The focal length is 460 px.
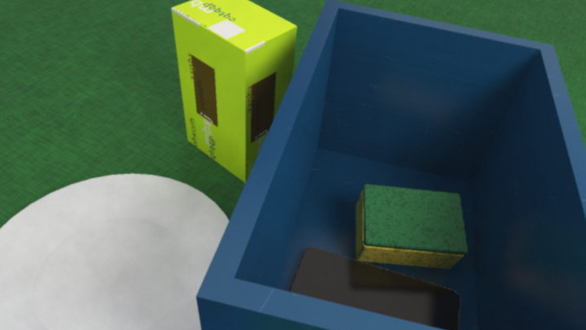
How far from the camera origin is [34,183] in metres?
0.457

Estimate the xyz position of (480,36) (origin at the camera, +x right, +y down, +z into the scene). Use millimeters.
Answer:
(160, -110, 384)

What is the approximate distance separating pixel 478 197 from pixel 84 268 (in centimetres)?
37.1

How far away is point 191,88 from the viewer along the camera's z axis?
45.0 centimetres

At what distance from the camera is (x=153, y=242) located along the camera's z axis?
413 mm

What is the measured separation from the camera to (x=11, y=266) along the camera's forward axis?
1.252 feet

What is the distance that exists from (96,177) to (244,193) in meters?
0.260

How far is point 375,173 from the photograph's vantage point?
49.5 centimetres

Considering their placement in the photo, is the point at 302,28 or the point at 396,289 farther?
the point at 302,28

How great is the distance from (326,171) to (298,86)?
0.191m

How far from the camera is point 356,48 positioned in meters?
0.419

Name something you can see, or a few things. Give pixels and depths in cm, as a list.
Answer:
- plate (93, 280): 38.4 cm
- box (231, 75): 39.4 cm
- sponge (409, 227): 38.4 cm

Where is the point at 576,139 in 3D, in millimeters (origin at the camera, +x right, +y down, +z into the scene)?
(189, -17, 296)

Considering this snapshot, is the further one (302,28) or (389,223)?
(302,28)

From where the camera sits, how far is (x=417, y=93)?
43.5 centimetres

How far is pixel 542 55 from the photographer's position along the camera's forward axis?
370 mm

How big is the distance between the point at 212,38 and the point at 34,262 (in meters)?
0.236
